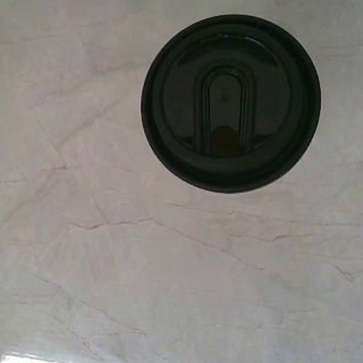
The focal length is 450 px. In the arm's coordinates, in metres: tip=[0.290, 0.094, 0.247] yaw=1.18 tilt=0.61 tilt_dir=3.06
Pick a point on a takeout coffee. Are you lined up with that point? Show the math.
Takeout coffee: pixel (231, 102)
Where the gripper would land if lowered straight down: (233, 247)
Error right in the picture ≈ 0.009 m
Error up in the picture ≈ 0.076 m
Picture right, in the arm's axes = (cos(yaw), sin(yaw)) = (cos(1.18), sin(1.18)) = (0.381, 0.925)
Picture up, in the arm's axes = (-sin(yaw), cos(yaw)) = (-0.925, 0.381)
Move = error right × picture right + error up × picture up = 0.009 × (0.381, 0.925) + 0.076 × (-0.925, 0.381) = (-0.067, 0.037) m
Goal = tip + move = (0.290, 0.094) + (-0.067, 0.037) = (0.223, 0.131) m
Distance to move = √((-0.067)² + 0.037²) = 0.077 m
Lined up (within 0.02 m)? 0.077 ≥ 0.02, so no
